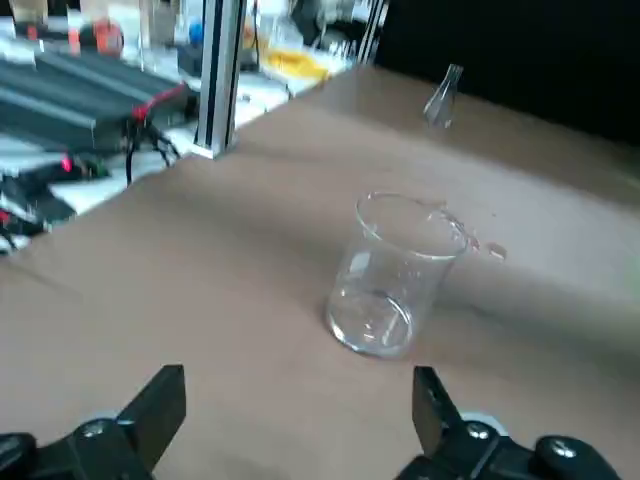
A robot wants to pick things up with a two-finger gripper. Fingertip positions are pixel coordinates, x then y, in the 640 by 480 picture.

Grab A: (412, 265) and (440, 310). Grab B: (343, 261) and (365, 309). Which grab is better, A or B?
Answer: A

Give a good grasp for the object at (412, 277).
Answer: [[339, 245], [438, 296]]

